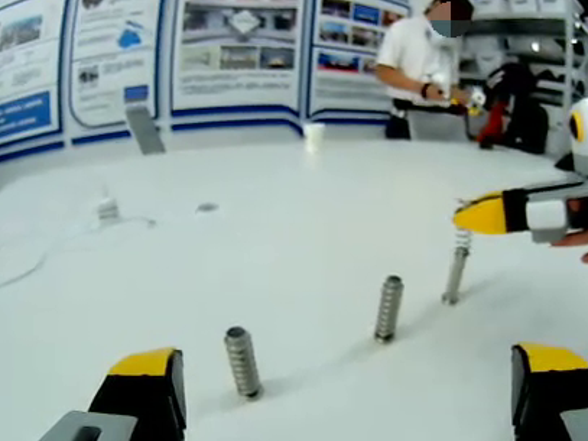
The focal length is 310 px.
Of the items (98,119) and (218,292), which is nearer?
(218,292)

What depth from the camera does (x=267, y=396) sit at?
0.179 m

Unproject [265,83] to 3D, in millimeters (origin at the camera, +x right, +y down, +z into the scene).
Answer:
(-235, -986, 2066)

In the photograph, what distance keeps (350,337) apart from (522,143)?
8.080ft

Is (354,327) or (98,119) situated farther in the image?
(98,119)

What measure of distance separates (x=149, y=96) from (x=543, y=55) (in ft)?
13.121

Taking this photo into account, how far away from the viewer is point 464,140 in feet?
4.727

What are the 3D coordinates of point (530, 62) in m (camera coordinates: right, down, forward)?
(2.755, -1.898, 2.477)

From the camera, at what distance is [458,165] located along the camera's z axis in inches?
32.87

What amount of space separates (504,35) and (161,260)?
3217mm

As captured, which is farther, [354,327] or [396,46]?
[396,46]

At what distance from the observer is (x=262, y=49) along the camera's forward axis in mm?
1954

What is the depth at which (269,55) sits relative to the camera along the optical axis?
1.991 m

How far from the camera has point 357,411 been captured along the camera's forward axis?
0.539ft

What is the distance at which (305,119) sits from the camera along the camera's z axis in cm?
229.2

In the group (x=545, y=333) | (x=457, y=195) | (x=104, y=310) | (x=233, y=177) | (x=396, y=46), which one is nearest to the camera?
(x=545, y=333)

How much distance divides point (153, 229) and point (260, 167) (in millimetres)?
388

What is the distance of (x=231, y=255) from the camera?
35.6 centimetres

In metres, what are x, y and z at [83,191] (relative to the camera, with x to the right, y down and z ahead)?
(-0.499, -0.059, 0.592)

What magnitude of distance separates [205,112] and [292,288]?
1.996 meters

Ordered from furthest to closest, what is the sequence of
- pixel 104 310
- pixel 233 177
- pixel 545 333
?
pixel 233 177
pixel 104 310
pixel 545 333

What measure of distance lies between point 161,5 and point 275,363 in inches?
88.57

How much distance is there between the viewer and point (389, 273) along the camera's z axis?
0.312m
